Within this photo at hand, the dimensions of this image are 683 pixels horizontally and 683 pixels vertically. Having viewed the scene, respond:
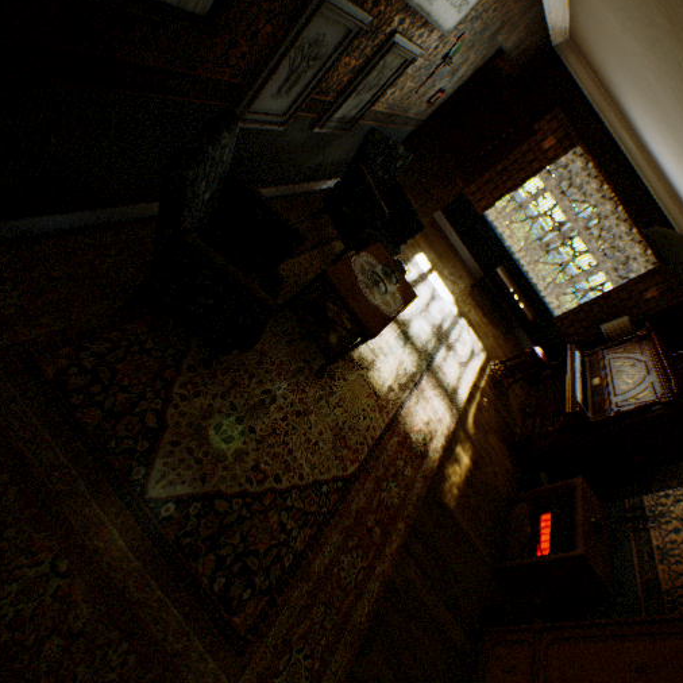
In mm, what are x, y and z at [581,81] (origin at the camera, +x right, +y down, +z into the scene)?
(3816, -4146, 7430)

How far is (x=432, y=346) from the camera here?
602 cm

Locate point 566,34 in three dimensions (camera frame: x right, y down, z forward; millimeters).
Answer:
(3301, -4527, 6872)

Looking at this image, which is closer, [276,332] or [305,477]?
[305,477]

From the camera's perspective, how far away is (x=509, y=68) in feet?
21.7

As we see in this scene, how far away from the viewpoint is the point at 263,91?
117 inches

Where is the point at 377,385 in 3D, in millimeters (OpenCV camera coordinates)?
(364, 473, 4555)

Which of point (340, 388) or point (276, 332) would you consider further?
point (340, 388)

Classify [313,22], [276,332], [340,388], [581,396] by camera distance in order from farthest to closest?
[581,396]
[340,388]
[276,332]
[313,22]

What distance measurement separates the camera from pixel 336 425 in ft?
12.4

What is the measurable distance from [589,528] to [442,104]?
219 inches

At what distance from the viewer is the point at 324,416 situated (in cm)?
373

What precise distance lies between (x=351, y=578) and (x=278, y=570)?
67 centimetres

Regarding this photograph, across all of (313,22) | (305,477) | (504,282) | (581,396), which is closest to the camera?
(313,22)

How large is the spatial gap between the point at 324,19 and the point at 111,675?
3.73 m

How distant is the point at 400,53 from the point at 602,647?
4.87m

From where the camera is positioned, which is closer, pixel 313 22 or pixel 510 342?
pixel 313 22

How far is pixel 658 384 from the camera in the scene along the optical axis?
19.4 feet

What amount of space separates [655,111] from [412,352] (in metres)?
3.47

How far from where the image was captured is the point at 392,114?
5.21 metres

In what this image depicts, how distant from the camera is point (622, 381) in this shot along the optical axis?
636cm

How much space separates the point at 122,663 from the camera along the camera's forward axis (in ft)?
6.17

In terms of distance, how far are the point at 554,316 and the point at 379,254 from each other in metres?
5.90
